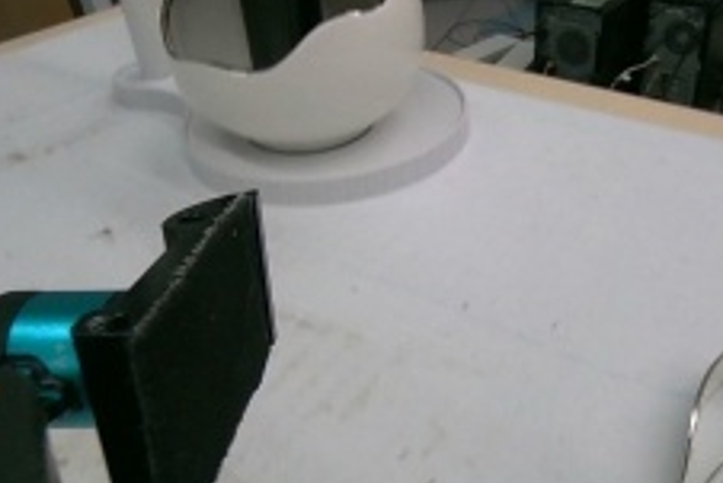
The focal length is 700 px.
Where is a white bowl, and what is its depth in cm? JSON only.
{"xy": [299, 103], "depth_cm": 33.3}
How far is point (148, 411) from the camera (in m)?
0.072
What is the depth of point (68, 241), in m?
0.340
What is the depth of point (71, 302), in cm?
8.3
